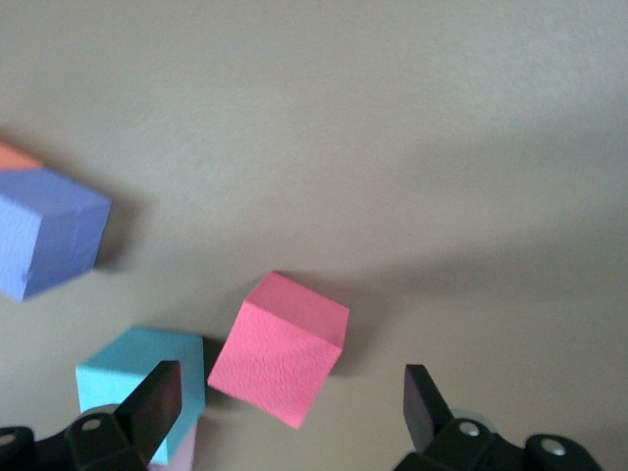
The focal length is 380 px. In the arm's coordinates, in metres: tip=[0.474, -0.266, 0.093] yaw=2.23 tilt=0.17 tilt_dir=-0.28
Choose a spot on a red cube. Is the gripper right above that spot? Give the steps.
Red cube: at (280, 347)
Going straight down, the gripper lands at: (308, 340)
Offset right in the image ≈ -0.016 m
Offset up in the image ≈ -0.004 m
Image right, in the arm's axes = (cos(yaw), sin(yaw)) = (cos(2.23), sin(2.23)) = (-0.612, 0.790)
Image up, in the arm's axes = (-sin(yaw), cos(yaw)) = (-0.790, -0.612)
Move = offset right × image right + offset up × image up = -0.016 × (-0.612, 0.790) + (-0.004) × (-0.790, -0.612) = (0.013, -0.010) m
Target = tip + move = (0.474, -0.266) + (0.013, -0.010) = (0.487, -0.276) m
Distance to move = √(0.013² + (-0.010)²) = 0.016 m
Lined up (within 0.02 m)? 0.016 < 0.02, so yes
